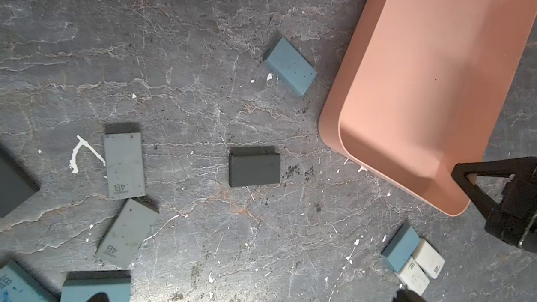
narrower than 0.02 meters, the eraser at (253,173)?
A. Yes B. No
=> B.
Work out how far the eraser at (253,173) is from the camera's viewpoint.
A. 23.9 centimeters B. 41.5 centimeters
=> A.
